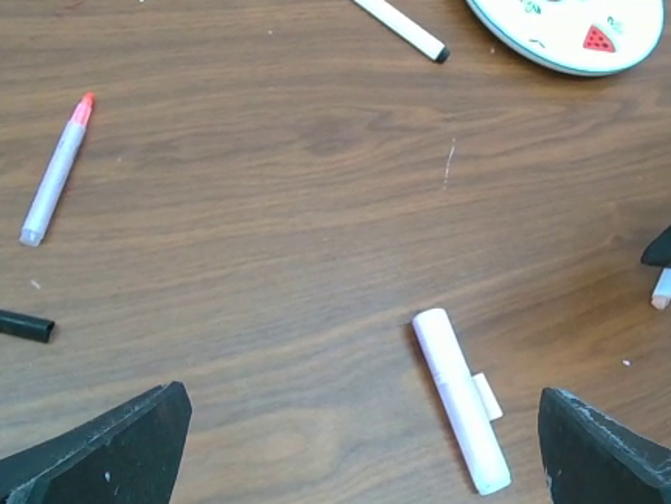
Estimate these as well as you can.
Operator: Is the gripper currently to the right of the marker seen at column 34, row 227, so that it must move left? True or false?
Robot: true
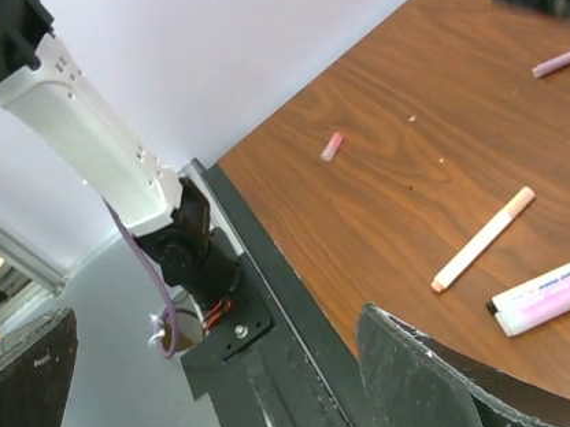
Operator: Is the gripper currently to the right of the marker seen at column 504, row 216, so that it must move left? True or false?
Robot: false
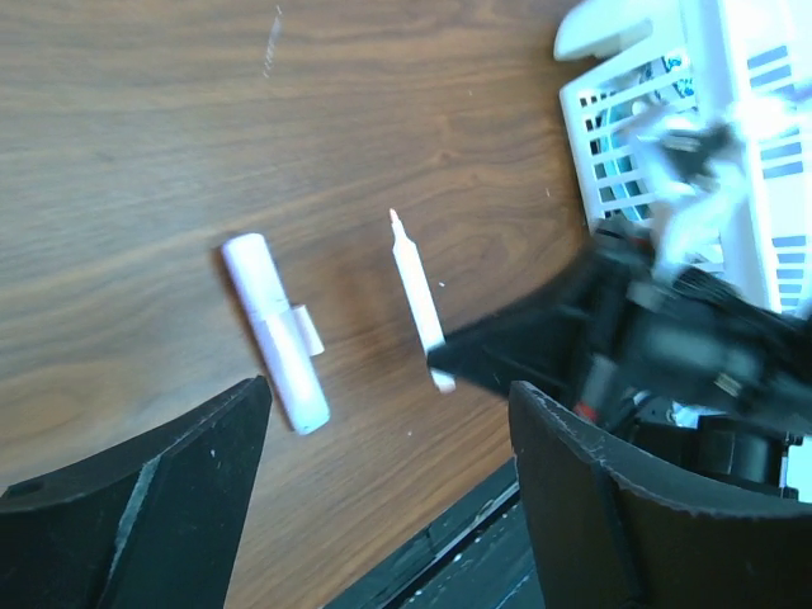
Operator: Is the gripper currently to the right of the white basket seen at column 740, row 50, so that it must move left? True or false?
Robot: false
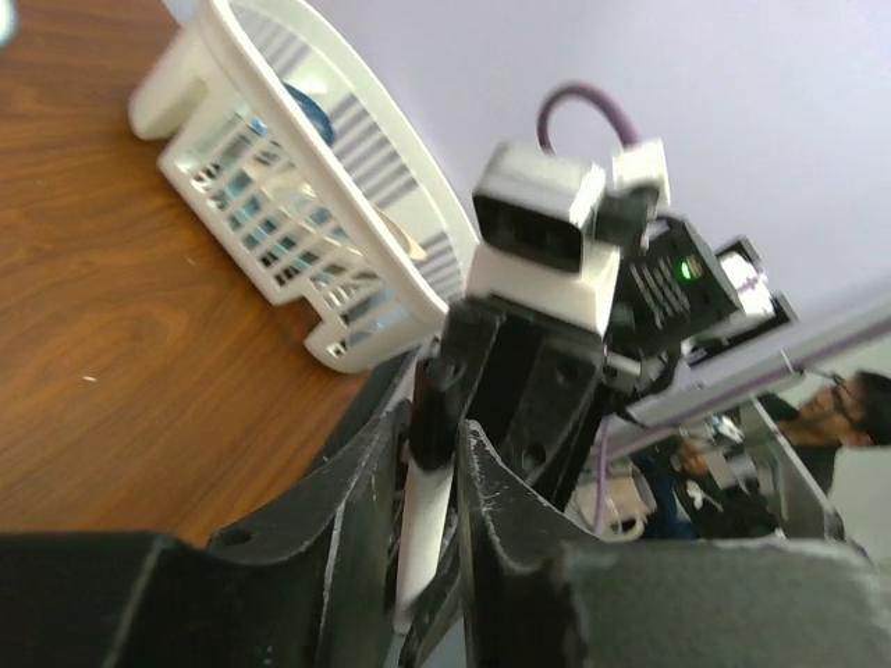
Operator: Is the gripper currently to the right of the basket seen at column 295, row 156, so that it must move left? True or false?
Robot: true
